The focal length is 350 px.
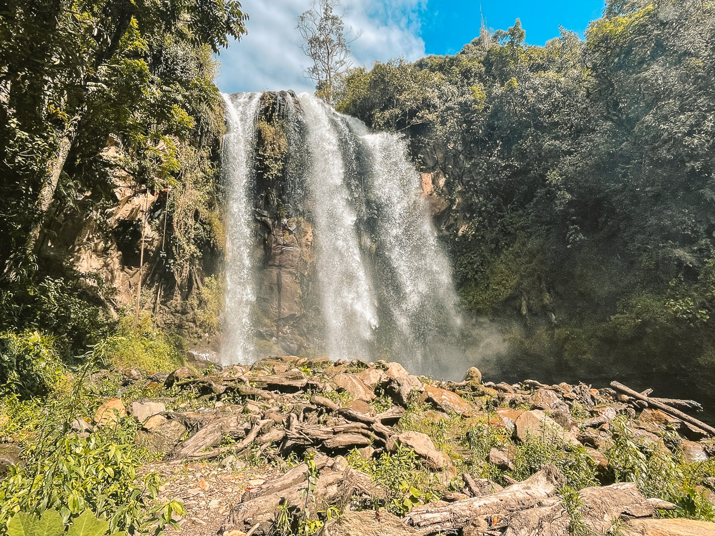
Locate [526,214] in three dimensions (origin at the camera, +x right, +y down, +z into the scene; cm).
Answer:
(720, -227, 1471)

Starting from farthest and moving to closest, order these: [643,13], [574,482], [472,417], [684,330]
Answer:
[643,13]
[684,330]
[472,417]
[574,482]

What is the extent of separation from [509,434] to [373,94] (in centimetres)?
1951

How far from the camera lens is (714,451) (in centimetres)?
466

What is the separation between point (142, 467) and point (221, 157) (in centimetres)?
1299

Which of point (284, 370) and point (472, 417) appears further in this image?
point (284, 370)

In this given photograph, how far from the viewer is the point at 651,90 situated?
11117 millimetres

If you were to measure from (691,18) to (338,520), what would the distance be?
16.9 meters

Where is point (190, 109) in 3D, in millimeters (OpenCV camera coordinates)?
(-5092, -4820, 10516)

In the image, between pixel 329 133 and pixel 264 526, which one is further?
pixel 329 133

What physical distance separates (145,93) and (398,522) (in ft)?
25.5

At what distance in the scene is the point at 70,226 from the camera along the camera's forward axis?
28.0 ft

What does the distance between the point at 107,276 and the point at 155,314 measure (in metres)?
1.94

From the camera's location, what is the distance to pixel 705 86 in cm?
1018

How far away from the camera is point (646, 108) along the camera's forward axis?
1147cm

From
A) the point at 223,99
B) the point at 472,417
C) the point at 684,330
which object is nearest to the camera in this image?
the point at 472,417

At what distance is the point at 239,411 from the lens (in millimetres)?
4980

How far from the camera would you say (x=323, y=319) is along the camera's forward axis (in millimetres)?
14141

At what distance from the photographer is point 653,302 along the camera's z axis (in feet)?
35.1

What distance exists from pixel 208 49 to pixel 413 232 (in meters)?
12.2

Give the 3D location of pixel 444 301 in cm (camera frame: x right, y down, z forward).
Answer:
(380, 148, 1512)

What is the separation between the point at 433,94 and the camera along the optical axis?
18922 millimetres

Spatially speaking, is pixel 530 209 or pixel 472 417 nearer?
pixel 472 417
